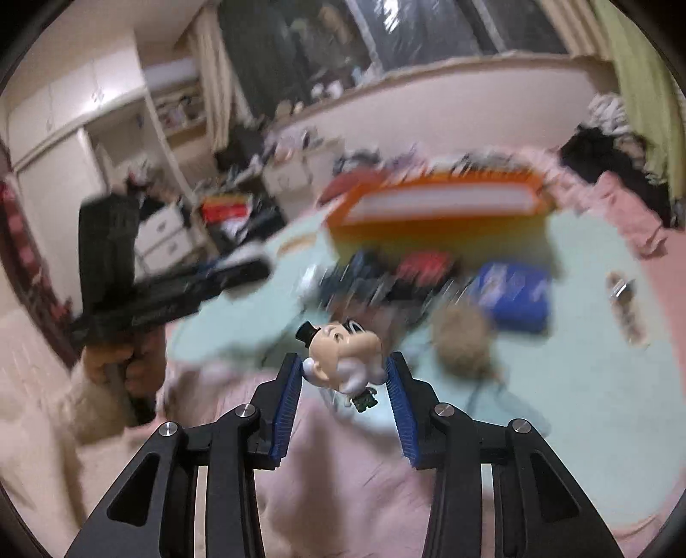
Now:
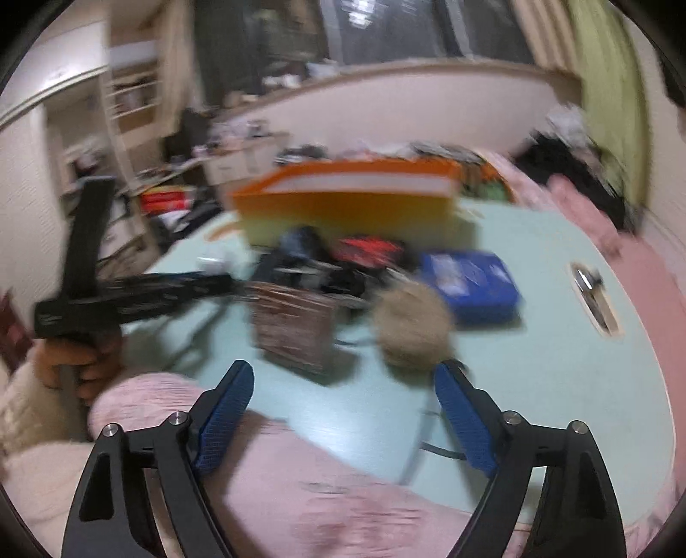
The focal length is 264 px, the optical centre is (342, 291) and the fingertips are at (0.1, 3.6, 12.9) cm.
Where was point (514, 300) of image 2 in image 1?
[550, 312]
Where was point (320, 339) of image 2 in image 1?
[389, 348]
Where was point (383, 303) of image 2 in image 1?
[439, 316]
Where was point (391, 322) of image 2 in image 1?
[444, 334]
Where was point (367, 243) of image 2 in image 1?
[428, 261]
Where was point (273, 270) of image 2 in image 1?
[349, 287]
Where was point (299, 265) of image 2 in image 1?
[372, 282]
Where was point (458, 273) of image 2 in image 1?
[504, 287]
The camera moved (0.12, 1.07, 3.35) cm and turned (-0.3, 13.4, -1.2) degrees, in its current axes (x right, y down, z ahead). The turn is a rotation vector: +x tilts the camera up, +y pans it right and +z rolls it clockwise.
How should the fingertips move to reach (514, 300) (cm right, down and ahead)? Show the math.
Same point in image 1: (550, 312)
Lens distortion: too large to triangulate
Estimated depth ≈ 14.2 cm
Right of the camera ≈ 10.9 cm
Down from the camera ≈ 0.6 cm
Offset = (right, down, depth) − fingertips = (10.9, 0.6, 14.2) − (0.1, 3.6, 12.9) = (10.8, -3.0, 1.3) cm
Between the fingers? no
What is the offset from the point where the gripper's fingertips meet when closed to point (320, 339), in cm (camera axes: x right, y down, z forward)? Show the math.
Same point in image 1: (389, 348)
Lens distortion: small
With the camera's turn undone = (389, 348) rotated by (0.3, -13.4, 1.2) degrees = (326, 346)
Parallax in y = 346 − 339 = 7 px, too small to triangulate
Estimated depth ≈ 13.6 cm
Right of the camera = (x − centre x) × depth / focal length = (320 − 342) × 13.6 / 264 = -1.1 cm
Down from the camera = (y − centre y) × depth / focal length = (339 − 291) × 13.6 / 264 = 2.5 cm
Offset = (right, down, depth) − fingertips = (-1.1, 2.5, 13.6) − (0.1, 3.6, 12.9) = (-1.2, -1.1, 0.7) cm
Between the fingers? maybe
